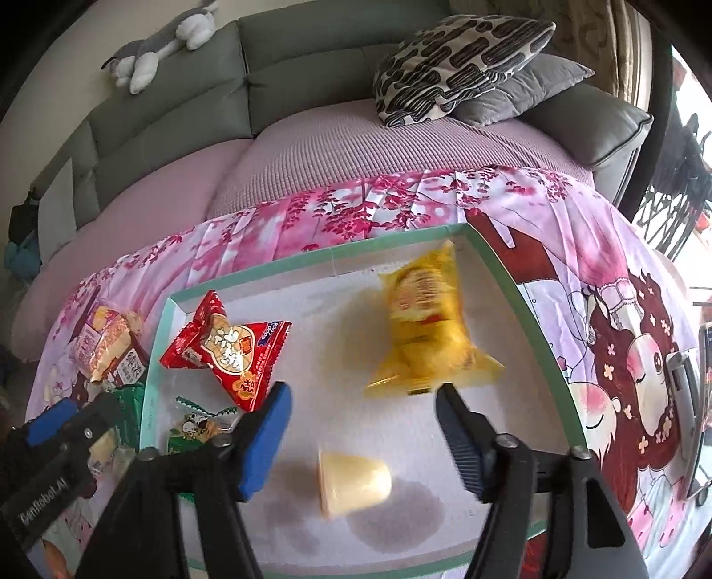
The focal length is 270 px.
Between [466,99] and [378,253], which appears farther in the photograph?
[466,99]

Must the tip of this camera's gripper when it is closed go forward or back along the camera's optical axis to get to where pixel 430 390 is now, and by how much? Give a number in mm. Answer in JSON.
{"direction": "forward", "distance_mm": 38}

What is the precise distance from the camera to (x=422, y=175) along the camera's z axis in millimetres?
323

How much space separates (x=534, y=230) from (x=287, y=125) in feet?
2.137

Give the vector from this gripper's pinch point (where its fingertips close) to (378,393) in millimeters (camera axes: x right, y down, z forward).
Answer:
(10, 15, 44)

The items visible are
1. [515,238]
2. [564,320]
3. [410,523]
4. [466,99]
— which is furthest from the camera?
[466,99]

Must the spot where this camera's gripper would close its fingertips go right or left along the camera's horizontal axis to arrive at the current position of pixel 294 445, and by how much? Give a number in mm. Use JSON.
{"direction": "left", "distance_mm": 44}

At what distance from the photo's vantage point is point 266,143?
513 mm

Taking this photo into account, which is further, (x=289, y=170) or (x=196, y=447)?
(x=289, y=170)

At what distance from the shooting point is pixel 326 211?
297 mm

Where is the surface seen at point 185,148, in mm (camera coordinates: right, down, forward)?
(-602, -567, 664)

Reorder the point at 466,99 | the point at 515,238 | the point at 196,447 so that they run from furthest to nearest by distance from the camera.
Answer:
the point at 466,99 → the point at 515,238 → the point at 196,447

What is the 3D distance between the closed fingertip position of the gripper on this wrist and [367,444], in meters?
0.051

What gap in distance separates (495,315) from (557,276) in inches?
3.67

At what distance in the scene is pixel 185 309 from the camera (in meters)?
0.233

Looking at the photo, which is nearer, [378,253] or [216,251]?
[378,253]

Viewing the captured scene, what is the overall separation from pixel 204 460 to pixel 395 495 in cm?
11.6

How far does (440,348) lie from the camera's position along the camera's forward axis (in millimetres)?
144

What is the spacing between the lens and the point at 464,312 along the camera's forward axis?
0.199m

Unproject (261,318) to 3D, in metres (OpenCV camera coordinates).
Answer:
(-0.084, 0.003, 0.221)

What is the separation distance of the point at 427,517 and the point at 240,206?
0.434m

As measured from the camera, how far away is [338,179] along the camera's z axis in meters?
0.348

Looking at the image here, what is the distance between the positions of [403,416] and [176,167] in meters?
0.908

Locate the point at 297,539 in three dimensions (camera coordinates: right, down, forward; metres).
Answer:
(-0.040, 0.139, 0.123)

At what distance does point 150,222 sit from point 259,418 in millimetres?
586

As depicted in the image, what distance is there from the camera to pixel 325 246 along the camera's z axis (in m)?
0.260

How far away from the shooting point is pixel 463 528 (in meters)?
0.115
